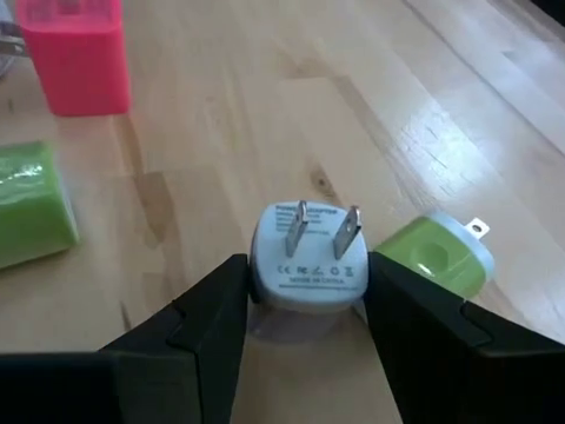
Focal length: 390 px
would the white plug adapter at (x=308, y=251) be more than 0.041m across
No
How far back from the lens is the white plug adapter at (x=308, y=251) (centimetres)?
9.6
